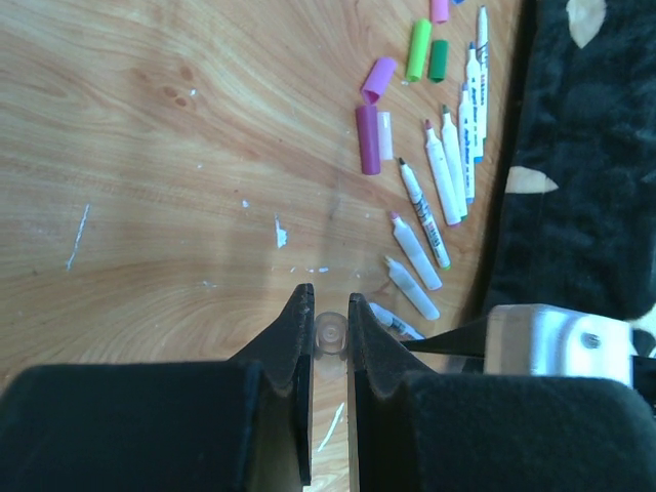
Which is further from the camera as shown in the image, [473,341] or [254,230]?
[473,341]

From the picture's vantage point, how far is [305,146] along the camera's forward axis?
0.695 feet

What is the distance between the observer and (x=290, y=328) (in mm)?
102

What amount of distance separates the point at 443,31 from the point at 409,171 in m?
0.133

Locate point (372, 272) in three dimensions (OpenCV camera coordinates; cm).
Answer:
(2.7, 1.6, 28.0)

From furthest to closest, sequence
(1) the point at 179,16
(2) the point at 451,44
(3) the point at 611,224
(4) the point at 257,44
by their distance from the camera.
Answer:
(3) the point at 611,224
(2) the point at 451,44
(4) the point at 257,44
(1) the point at 179,16

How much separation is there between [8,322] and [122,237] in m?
0.041

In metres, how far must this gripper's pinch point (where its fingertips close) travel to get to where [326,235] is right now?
0.089

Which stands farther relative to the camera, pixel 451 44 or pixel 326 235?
pixel 451 44

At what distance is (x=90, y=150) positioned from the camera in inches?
5.11

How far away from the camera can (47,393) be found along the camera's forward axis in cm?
3.3

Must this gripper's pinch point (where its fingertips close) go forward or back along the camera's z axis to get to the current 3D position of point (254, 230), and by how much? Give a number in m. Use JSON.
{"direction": "forward", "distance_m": 0.041}

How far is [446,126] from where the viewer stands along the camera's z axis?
1.113 feet

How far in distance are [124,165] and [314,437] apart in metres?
0.191

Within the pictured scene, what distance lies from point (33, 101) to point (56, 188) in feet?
0.083

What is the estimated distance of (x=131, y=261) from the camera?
145 millimetres

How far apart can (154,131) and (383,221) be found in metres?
0.173

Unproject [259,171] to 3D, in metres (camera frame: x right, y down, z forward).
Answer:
(-0.035, -0.037, 0.189)

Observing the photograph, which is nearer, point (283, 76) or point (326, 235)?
point (283, 76)

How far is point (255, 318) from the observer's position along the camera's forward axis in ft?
0.645

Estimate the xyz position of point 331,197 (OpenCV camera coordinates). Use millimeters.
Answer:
(-2, -30, 234)

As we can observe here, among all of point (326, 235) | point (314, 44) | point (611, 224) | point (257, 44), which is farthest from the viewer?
point (611, 224)

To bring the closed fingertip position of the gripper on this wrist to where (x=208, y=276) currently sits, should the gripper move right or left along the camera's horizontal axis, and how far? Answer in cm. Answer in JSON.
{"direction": "left", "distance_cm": 5.3}

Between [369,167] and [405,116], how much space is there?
69mm

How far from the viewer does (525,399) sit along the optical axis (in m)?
0.033

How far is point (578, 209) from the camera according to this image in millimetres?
421

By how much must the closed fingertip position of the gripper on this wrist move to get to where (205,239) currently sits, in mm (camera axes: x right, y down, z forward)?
(-54, -23, 20)
